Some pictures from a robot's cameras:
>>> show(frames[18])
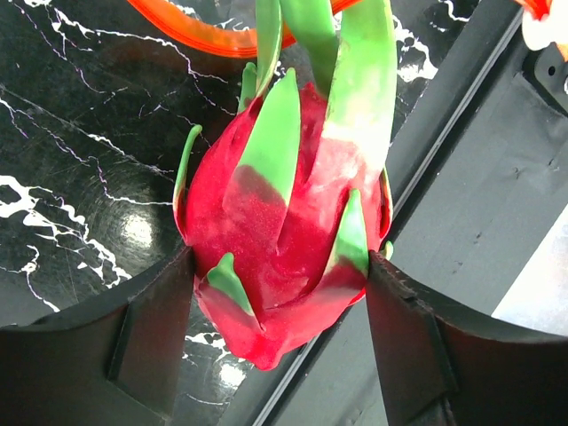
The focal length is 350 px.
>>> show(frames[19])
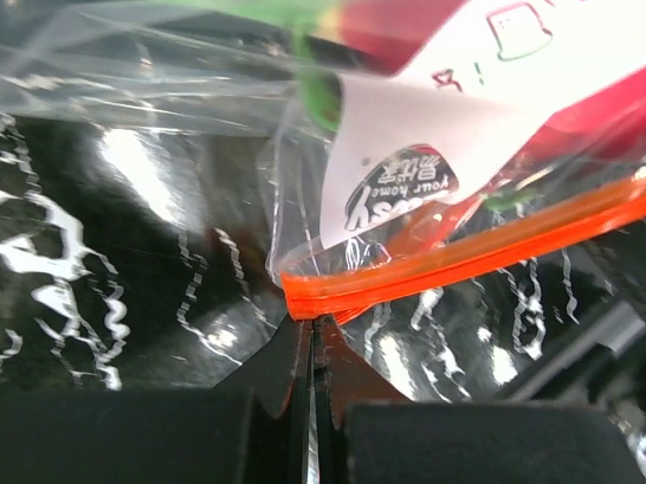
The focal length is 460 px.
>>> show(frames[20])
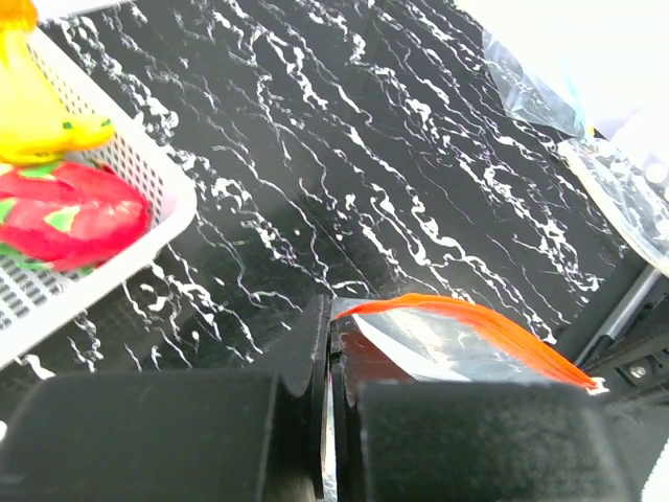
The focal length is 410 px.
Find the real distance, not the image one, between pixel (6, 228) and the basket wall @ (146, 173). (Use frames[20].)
My estimate is 111 mm.
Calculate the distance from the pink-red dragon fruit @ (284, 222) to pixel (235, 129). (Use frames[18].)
Roughly 41 mm.
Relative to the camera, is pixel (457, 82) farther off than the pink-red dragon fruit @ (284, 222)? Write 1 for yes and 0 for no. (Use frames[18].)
1
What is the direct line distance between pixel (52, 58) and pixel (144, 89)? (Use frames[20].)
Estimated: 140 mm.
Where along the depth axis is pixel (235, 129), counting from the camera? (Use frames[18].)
It's roughly 133 mm from the lens.
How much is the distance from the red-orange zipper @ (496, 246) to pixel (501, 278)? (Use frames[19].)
Somewhere around 103 mm.
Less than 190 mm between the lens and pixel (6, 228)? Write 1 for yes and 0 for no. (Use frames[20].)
0
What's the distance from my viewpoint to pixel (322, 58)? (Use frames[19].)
154 mm from the camera.
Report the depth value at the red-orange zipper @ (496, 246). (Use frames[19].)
Approximately 141 mm.
